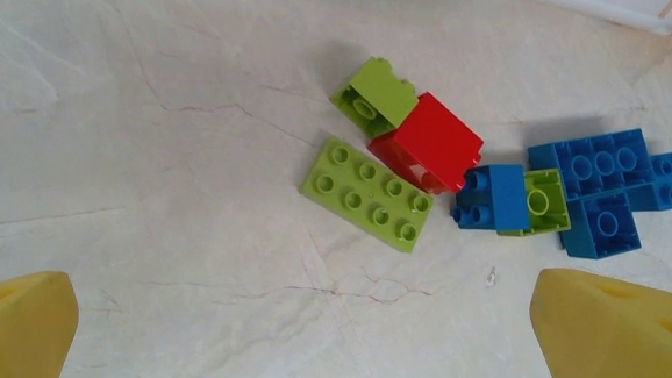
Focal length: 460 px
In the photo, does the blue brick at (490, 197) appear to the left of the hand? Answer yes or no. no
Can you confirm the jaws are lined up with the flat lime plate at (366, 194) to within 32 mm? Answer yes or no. no
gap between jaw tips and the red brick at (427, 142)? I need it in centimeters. 13.9 cm
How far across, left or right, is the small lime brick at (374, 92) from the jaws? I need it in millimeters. right by 35 mm
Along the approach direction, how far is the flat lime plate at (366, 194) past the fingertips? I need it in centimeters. 11.9 cm
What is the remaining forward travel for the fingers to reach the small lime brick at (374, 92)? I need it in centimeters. 13.1 cm
